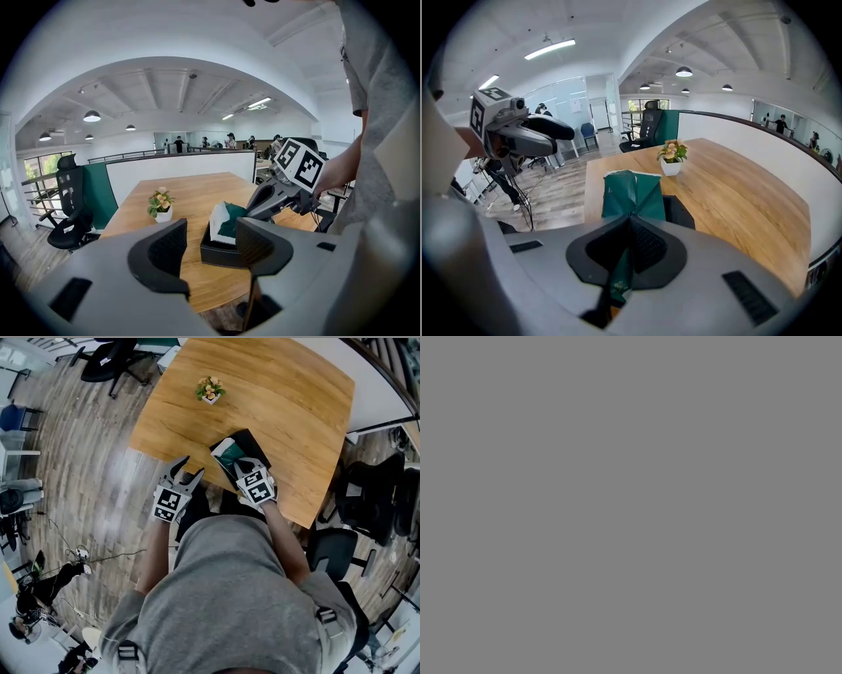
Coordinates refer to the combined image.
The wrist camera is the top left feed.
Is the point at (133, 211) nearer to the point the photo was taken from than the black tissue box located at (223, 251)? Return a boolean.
False
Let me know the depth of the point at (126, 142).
14.8 feet.
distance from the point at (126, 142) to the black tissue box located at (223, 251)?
21.6 feet.
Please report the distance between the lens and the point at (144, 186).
2.5 feet.
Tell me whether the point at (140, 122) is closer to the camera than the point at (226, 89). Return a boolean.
False
